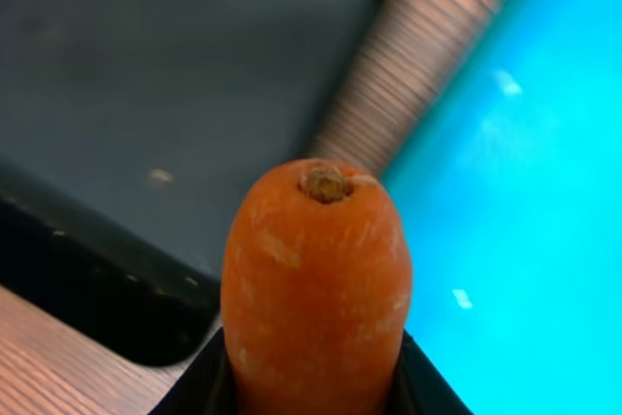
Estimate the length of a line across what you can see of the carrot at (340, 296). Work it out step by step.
Physical size ≈ 3.3 cm
Opposite edges: (221, 296), (409, 296)
Apparent size = 409 - 221 = 188 px
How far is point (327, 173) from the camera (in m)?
0.078
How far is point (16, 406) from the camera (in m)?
0.234
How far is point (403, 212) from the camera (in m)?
0.186
